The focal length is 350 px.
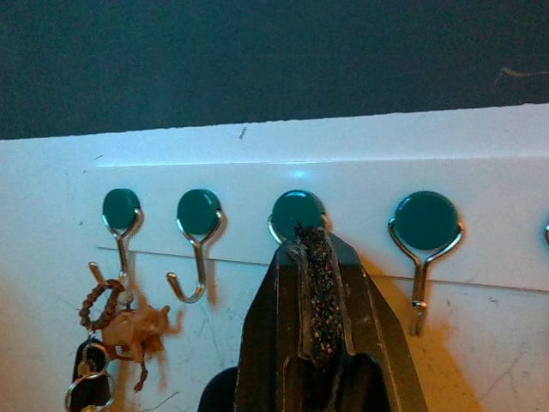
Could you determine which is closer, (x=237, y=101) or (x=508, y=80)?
(x=508, y=80)

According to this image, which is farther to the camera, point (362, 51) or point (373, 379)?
point (362, 51)

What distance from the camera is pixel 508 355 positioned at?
3.84 inches

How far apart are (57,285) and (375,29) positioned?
18.4cm

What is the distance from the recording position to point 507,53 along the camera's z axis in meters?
0.10

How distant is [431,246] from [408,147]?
0.104ft

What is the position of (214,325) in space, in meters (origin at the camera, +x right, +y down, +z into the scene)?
(-0.025, 0.051, 0.135)

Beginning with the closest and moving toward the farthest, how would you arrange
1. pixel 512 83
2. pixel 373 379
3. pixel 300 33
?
pixel 373 379, pixel 512 83, pixel 300 33

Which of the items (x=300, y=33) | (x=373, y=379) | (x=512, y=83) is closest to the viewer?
(x=373, y=379)

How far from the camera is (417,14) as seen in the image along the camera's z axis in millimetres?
113

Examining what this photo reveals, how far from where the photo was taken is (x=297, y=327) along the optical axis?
0.230 feet

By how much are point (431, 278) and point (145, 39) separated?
15.2 centimetres

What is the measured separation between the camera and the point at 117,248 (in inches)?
5.99

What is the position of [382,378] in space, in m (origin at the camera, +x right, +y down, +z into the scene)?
(0.019, 0.033, 0.062)

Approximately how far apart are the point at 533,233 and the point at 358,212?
4.9 cm

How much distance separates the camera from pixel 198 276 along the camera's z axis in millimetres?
137

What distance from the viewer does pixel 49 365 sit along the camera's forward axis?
17.1cm

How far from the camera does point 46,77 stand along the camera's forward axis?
177 millimetres

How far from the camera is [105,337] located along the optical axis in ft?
0.47

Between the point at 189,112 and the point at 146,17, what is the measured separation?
50mm

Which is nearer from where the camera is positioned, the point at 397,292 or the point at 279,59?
the point at 397,292

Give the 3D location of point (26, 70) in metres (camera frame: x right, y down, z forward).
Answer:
(-0.133, -0.066, 0.181)

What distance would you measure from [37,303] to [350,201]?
0.557 feet
